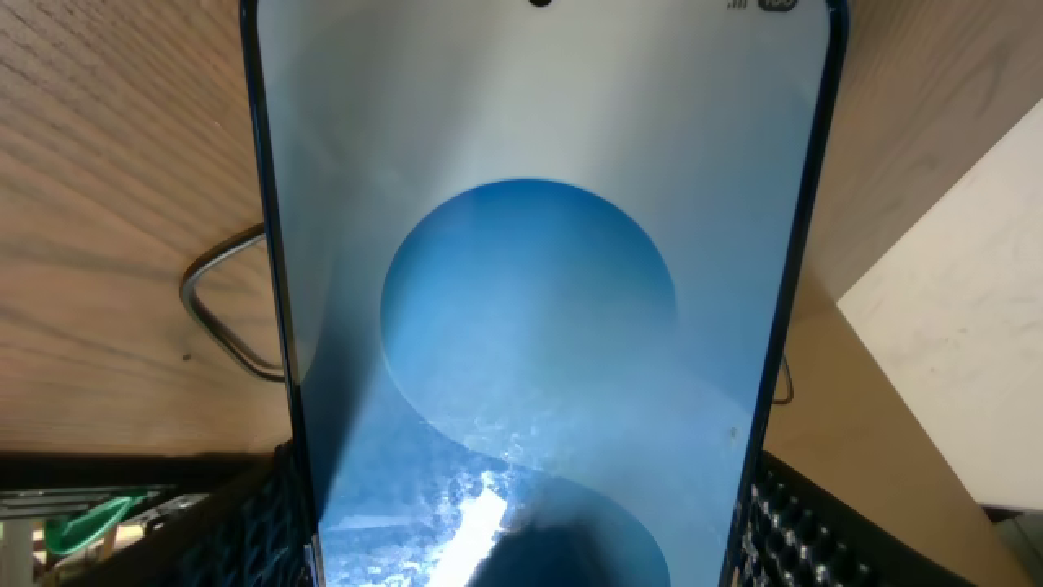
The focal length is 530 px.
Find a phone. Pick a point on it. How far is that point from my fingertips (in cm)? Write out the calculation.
Where the fingertips would meet: at (520, 481), depth: about 9.5 cm
Phone: at (541, 157), depth: about 7.2 cm
Ahead = object depth - fingertip depth = 7.2 - 9.5 = -2.3 cm
Right of the fingertips: about 0.3 cm
Down from the fingertips: about -5.2 cm
Total distance = sqrt(ahead^2 + right^2 + down^2) = sqrt((-2.3)^2 + 0.3^2 + (-5.2)^2) = 5.7 cm
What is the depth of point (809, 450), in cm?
86.6
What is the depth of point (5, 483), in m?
0.314
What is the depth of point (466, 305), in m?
0.080
